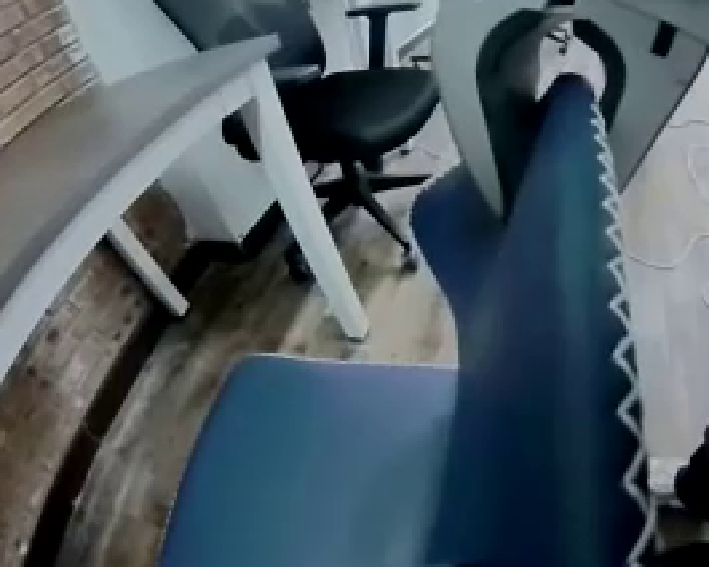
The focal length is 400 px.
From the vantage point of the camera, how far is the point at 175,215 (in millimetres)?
1502

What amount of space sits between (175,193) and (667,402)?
1.637m

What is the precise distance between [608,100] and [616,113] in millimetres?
11

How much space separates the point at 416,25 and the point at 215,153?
228.4cm

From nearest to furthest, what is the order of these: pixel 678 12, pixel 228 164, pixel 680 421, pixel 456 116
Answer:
pixel 678 12 → pixel 456 116 → pixel 680 421 → pixel 228 164

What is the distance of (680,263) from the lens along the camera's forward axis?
3.181ft

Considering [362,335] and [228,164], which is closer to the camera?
[362,335]

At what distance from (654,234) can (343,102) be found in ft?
3.409

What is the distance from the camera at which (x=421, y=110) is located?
42.01 inches

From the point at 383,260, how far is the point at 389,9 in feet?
2.558

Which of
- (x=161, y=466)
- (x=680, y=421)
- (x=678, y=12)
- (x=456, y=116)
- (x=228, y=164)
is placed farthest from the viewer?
(x=228, y=164)

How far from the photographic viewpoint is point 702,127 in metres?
1.466

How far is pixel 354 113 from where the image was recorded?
1078mm

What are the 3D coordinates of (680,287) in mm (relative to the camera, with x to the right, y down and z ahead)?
(922, -28, 914)

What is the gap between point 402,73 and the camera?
1229 mm

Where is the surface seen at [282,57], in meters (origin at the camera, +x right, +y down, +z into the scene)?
(-0.251, -0.683, 1.264)

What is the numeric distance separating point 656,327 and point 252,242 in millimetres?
1360

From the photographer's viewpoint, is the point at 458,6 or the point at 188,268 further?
the point at 188,268

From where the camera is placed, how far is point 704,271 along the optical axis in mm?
920

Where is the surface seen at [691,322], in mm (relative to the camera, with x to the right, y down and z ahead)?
(891, 72, 827)

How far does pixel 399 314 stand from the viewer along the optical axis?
116.6cm

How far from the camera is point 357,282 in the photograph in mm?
1309
